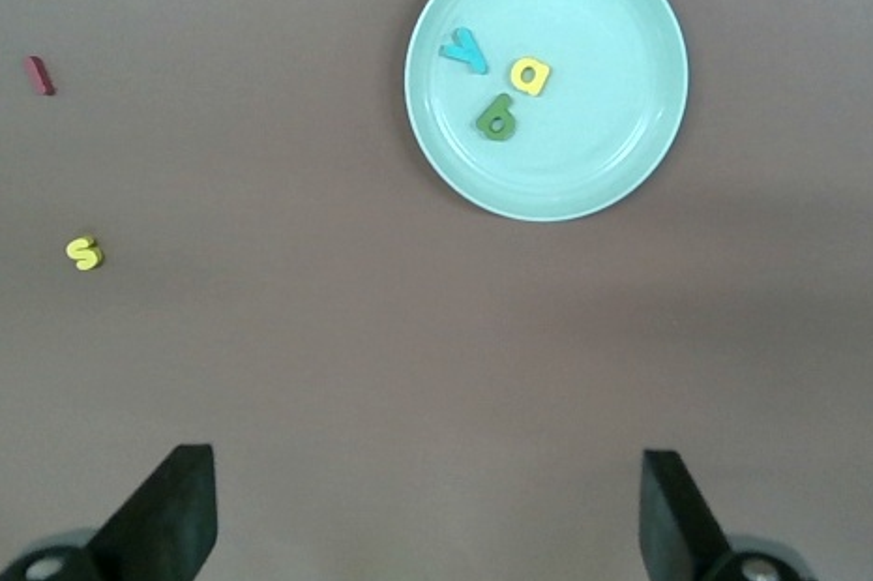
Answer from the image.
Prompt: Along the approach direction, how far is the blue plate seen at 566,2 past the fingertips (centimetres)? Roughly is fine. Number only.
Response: 37

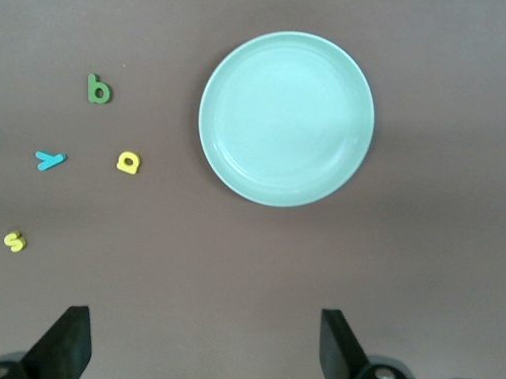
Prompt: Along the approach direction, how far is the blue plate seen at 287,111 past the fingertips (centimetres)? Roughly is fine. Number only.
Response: 31

